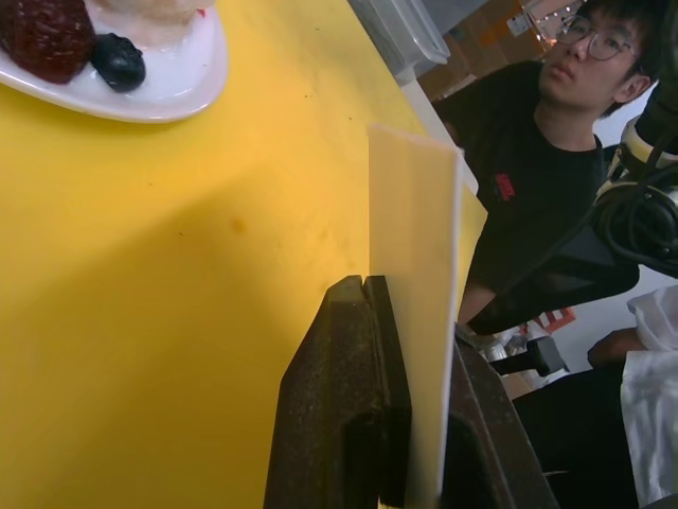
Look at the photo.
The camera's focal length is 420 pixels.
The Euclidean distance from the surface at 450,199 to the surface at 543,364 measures one hundred two centimetres.
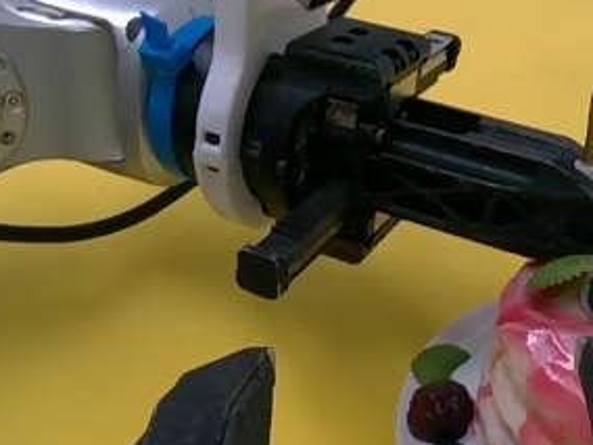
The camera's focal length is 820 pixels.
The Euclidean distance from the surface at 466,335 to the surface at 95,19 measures fifteen centimetres.
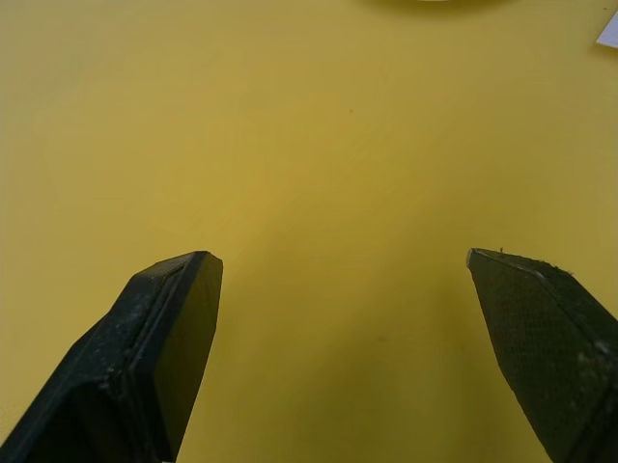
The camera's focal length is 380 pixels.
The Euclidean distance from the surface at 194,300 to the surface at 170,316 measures one centimetre.
